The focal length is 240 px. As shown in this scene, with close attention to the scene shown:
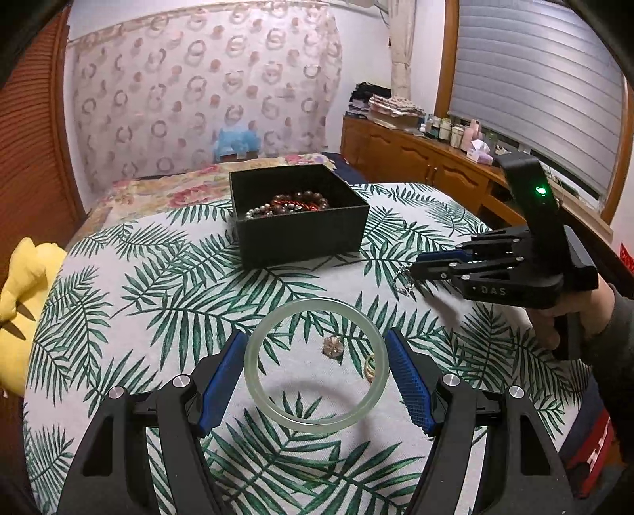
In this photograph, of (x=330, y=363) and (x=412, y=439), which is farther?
(x=330, y=363)

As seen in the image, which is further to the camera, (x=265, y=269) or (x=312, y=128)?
(x=312, y=128)

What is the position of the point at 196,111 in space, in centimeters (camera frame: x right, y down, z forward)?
(-94.4, -124.1, 144.9)

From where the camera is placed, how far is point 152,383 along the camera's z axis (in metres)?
0.134

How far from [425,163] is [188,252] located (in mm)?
1511

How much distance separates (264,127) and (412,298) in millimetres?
2046

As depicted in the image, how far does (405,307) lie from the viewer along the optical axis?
0.693 feet

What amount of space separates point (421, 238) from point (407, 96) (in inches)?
80.81

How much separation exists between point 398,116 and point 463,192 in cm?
74.1

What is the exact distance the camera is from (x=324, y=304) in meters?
0.134

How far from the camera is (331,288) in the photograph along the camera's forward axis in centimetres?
22.2

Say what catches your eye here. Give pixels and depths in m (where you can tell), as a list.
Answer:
- pale green jade bangle [277,416]
- wooden cabinet [420,159]: 1.353 m
- yellow plush toy [24,301]
- black jewelry box [301,234]: 0.222 m

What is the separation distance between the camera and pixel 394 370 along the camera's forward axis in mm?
100

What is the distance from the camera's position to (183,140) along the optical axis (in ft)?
5.069

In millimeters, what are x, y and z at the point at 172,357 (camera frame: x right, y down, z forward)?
(-109, 67, 153)

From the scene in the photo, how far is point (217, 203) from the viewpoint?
0.326 m

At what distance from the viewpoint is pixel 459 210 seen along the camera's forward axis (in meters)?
0.383

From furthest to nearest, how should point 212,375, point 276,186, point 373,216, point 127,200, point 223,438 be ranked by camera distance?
1. point 127,200
2. point 373,216
3. point 276,186
4. point 223,438
5. point 212,375
